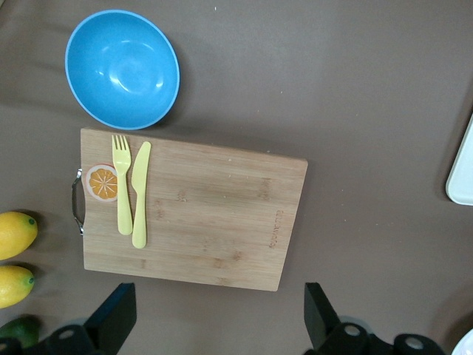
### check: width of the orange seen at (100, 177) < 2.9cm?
No.

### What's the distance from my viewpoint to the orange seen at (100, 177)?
Around 41.7cm.

